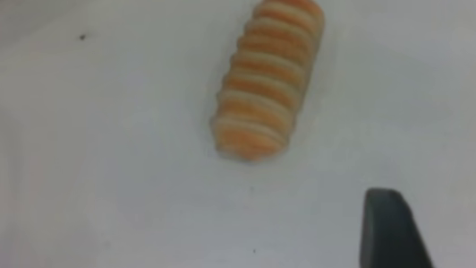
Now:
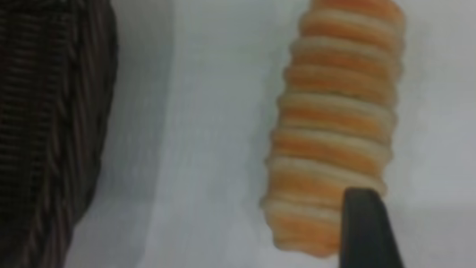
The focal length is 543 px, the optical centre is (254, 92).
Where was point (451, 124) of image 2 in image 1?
[346, 93]
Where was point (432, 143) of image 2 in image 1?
[332, 104]
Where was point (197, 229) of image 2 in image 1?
[161, 140]
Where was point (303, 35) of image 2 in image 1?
[255, 17]
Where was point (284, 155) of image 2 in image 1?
[232, 89]
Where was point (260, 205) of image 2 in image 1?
[209, 123]
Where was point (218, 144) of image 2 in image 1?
[185, 87]
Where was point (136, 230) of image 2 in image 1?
[117, 137]
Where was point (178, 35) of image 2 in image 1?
[166, 10]
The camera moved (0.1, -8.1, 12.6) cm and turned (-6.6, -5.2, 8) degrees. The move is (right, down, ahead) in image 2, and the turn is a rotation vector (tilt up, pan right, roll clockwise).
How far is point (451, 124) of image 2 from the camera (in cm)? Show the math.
Match in image 1: (346, 93)
Lens distortion: small
Corrected for the turn = (346, 93) rotated by (6.6, 5.2, -8) degrees = (393, 13)
Parallax in y = 13 - 124 = -111 px
Pixels from centre = 13 - 92 = -79 px
Depth = (focal length · move down - pixels from centre · move ahead) / parallax = (543 · (-8.1) - (-79) · 12.6) / (-111) = (-4398.3 - (-995.4)) / (-111) = -3402.9 / (-111) = 30.7 cm
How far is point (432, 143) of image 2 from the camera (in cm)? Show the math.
Match in image 1: (332, 104)
Lens distortion: small
Corrected for the turn = (332, 104) rotated by (6.6, 5.2, -8) degrees = (380, 26)
Parallax in y = 26 - 143 = -117 px
Pixels from centre = 26 - 92 = -66 px
Depth = (focal length · move down - pixels from centre · move ahead) / parallax = (543 · (-8.1) - (-66) · 12.6) / (-117) = (-4398.3 - (-831.6)) / (-117) = -3566.7 / (-117) = 30.5 cm
